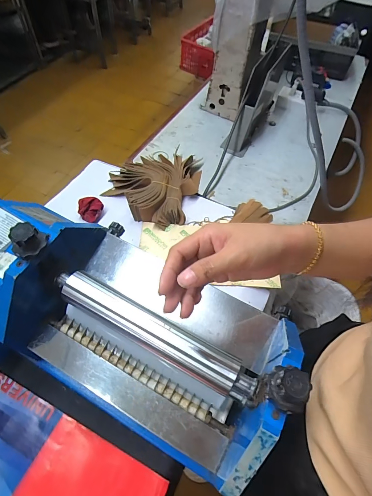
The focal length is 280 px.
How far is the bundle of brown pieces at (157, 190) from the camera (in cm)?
73.5
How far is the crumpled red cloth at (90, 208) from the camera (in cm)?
68.6
